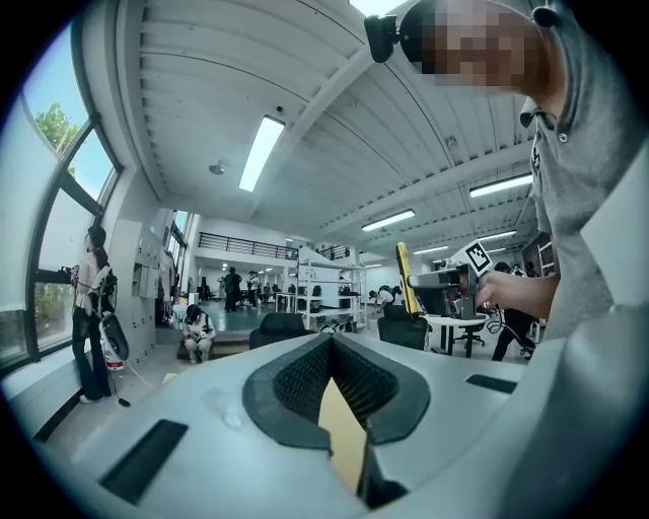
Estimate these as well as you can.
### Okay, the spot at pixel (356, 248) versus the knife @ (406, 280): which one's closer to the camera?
The knife @ (406, 280) is in front.

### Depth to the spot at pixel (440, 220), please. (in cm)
That's 339.9 cm.

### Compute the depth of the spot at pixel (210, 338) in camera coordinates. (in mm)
About 1793 mm.

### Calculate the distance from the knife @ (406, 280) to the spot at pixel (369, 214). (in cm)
About 294.6 cm, straight-line.

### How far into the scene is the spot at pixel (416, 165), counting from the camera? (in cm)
Around 184.4 cm.

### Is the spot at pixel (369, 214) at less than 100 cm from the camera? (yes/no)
no

